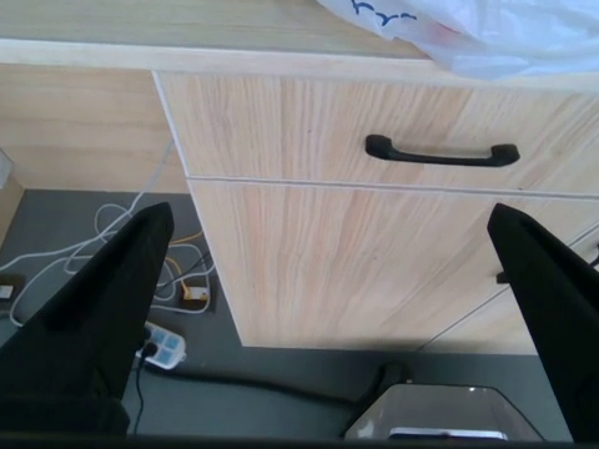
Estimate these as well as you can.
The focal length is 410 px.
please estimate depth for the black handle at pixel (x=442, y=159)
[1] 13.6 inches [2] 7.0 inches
1
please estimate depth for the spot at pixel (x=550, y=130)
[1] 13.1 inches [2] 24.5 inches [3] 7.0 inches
1
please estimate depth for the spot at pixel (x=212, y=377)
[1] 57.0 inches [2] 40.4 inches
2
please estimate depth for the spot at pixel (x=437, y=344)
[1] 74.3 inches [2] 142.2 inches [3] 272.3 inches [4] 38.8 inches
4
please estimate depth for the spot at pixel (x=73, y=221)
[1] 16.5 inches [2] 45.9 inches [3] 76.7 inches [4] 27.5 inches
2
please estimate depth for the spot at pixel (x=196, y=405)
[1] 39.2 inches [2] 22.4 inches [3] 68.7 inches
1
